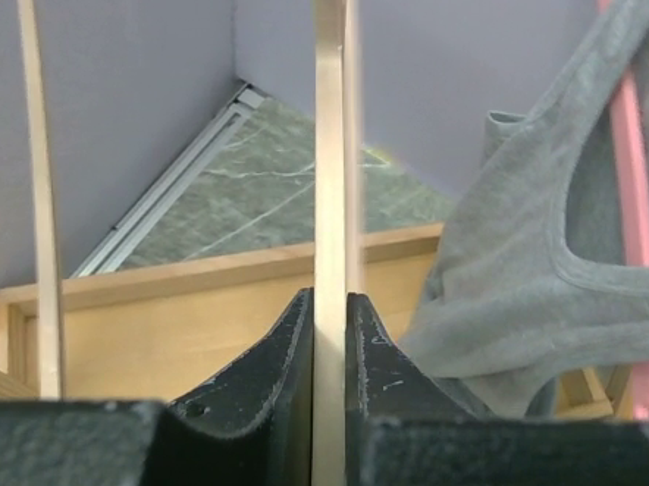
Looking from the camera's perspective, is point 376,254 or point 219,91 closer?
point 376,254

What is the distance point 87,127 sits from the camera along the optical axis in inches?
21.40

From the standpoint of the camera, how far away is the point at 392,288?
0.642 m

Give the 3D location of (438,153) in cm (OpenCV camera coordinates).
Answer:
(13.4, -10.5, 66.9)

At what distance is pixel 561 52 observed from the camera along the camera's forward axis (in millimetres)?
477

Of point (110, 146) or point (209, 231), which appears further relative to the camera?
point (209, 231)

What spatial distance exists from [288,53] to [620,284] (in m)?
0.514

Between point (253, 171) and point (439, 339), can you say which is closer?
point (439, 339)

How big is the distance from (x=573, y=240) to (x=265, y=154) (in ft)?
1.475

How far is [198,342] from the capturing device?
597 mm

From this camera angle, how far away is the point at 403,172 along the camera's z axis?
71.7 centimetres

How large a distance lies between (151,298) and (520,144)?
0.398m

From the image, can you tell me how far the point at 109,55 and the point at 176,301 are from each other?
250 mm

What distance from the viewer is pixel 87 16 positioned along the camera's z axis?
46.8 cm

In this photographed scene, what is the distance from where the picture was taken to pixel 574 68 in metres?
0.354

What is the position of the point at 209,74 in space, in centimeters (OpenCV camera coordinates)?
(-13.8, -20.3, 69.7)

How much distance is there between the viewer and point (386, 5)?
547mm
